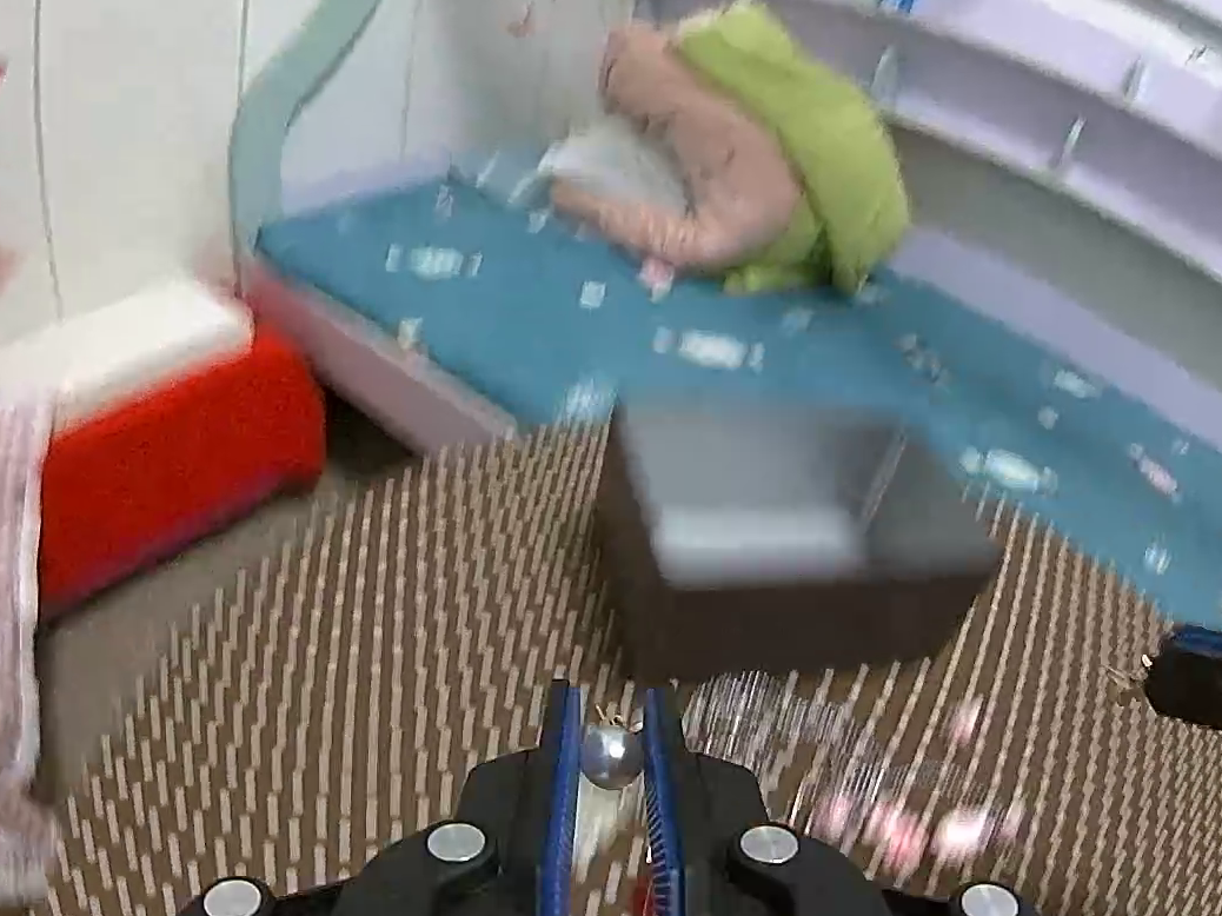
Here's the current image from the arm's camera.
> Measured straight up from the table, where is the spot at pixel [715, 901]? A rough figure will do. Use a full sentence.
Measured up from the table, the spot at pixel [715, 901] is at 0.14 m.
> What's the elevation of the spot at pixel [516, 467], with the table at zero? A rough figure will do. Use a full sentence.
Relative to the table, the height of the spot at pixel [516, 467] is 0.00 m.
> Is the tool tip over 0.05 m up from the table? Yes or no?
Yes.
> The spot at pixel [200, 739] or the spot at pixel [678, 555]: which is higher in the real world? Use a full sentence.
The one that's higher is the spot at pixel [678, 555].
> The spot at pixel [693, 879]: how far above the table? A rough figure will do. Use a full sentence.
The spot at pixel [693, 879] is 0.14 m above the table.
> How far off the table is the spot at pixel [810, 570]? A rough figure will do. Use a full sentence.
The spot at pixel [810, 570] is 0.06 m above the table.
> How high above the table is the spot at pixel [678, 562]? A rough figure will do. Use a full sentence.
Measured up from the table, the spot at pixel [678, 562] is at 0.06 m.
